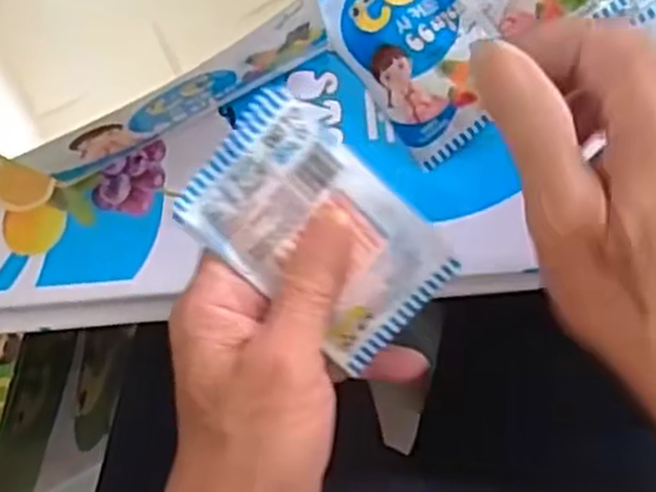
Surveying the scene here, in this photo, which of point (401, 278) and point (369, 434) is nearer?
point (401, 278)

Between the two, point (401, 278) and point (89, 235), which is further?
point (89, 235)

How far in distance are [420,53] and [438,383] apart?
0.27 metres

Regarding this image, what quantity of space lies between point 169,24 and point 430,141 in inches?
5.47

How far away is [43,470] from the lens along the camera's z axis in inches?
25.65

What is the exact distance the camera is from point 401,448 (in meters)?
0.54

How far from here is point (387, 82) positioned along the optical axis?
387 millimetres

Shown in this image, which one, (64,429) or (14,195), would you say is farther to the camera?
(64,429)

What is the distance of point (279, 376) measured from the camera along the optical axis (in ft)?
0.94

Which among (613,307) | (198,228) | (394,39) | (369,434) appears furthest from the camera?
(369,434)

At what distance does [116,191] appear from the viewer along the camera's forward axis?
0.39 m

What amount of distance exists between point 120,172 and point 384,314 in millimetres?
148

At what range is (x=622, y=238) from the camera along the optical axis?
0.874 feet

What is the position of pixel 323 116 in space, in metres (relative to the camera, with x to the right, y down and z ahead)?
(-0.002, -0.062, 0.392)

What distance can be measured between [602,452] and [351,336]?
8.13 inches

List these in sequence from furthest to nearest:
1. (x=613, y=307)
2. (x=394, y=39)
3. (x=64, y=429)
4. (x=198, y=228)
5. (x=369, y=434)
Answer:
(x=64, y=429), (x=369, y=434), (x=394, y=39), (x=198, y=228), (x=613, y=307)

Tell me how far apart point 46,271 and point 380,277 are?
0.538 feet

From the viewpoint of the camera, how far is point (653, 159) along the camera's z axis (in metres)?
0.27

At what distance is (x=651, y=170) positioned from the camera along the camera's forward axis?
265 millimetres

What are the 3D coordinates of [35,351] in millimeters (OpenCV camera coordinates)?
(-198, 71, 550)

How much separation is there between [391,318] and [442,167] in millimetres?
92

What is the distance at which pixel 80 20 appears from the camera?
37.5 cm

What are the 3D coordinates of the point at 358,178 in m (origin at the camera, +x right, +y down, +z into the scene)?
(0.012, -0.027, 0.325)
